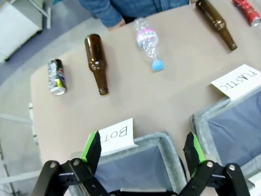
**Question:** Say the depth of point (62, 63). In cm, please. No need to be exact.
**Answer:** About 50 cm

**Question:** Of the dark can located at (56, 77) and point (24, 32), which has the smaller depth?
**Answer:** The dark can located at (56, 77)

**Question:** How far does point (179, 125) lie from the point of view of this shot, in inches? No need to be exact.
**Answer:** About 15 in

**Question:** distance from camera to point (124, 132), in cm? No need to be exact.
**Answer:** About 34 cm

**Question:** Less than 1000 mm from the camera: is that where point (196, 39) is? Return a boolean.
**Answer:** True

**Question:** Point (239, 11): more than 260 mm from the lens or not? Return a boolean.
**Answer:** True

